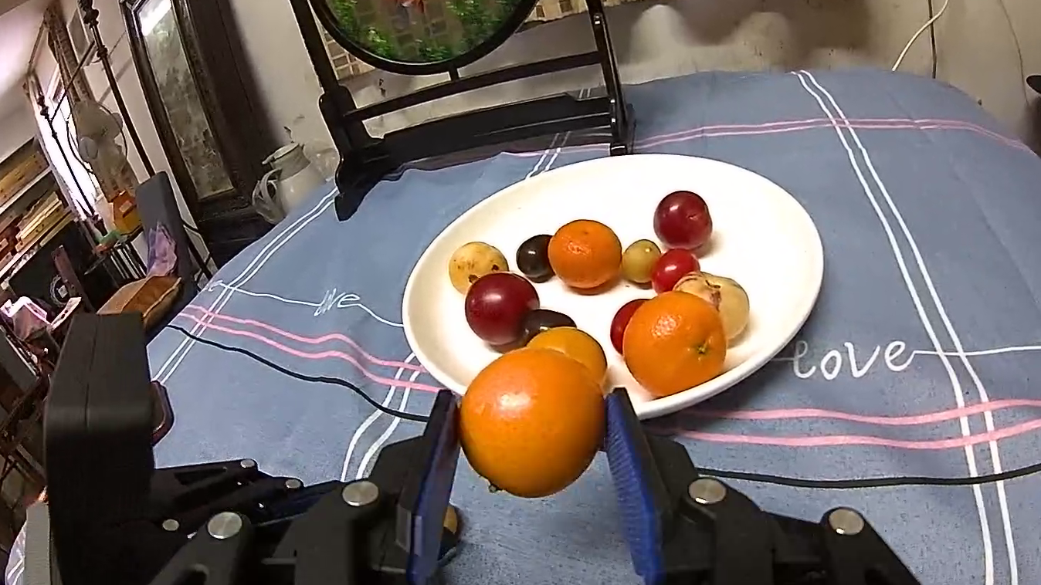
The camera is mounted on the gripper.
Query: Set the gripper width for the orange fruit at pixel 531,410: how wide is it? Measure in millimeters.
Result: About 35 mm.
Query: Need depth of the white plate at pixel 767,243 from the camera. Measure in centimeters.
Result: Approximately 26.9 cm.
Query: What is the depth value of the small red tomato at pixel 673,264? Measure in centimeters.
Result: Approximately 25.5 cm.
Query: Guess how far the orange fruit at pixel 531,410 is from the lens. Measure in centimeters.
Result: About 10.6 cm from the camera.
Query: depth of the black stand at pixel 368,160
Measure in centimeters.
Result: I'd say 57.7 cm.
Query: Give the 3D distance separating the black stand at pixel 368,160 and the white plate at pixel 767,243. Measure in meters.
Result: It's about 0.493 m.
